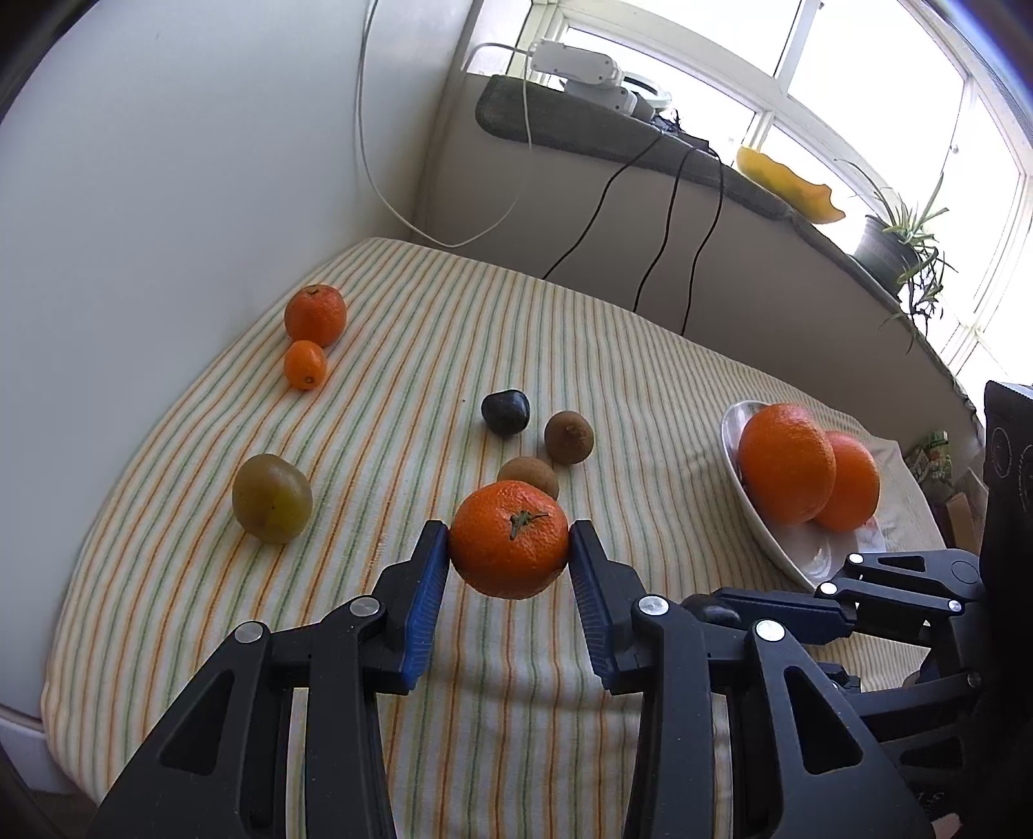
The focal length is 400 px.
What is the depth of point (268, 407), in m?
0.175
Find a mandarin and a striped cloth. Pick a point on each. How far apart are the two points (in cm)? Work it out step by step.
Mandarin: pixel (509, 539), depth ≈ 10.4 cm
Striped cloth: pixel (458, 710), depth ≈ 10.8 cm
Offset across the image ≈ 6.7 cm
Depth offset = 10.8 − 10.4 = 0.4 cm
Total distance = √(offset across the image² + depth offset²) = √(6.7² + 0.4²) = 6.7 cm
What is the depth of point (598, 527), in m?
0.181
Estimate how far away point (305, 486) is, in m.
0.134
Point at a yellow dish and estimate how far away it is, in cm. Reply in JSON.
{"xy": [788, 184], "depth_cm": 36.9}
